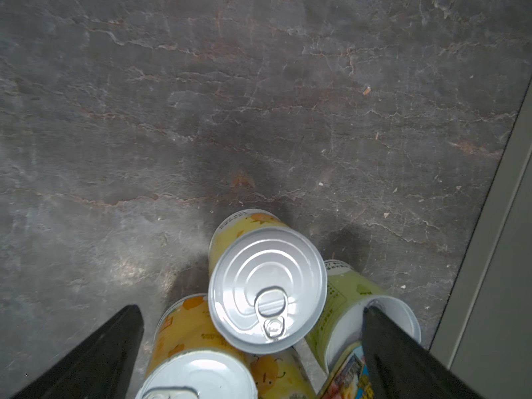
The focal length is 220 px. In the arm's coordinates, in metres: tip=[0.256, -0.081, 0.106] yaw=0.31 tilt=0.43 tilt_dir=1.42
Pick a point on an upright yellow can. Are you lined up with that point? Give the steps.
Upright yellow can: at (267, 290)
Spot straight below the gripper: (233, 278)
Offset right in the picture ≈ 0.021 m
Offset up in the picture ≈ -0.009 m
Picture right, in the arm's axes = (cos(yaw), sin(yaw)) = (cos(0.31), sin(0.31)) = (0.952, 0.305)
Picture up, in the arm's axes = (-sin(yaw), cos(yaw)) = (-0.305, 0.952)
Move = offset right × picture right + offset up × picture up = 0.021 × (0.952, 0.305) + (-0.009) × (-0.305, 0.952) = (0.023, -0.002) m
Target = tip + move = (0.256, -0.081) + (0.023, -0.002) = (0.279, -0.083) m
Distance to move = √(0.023² + (-0.002)²) = 0.023 m
Lined up (within 0.02 m)? 0.023 ≥ 0.02, so no
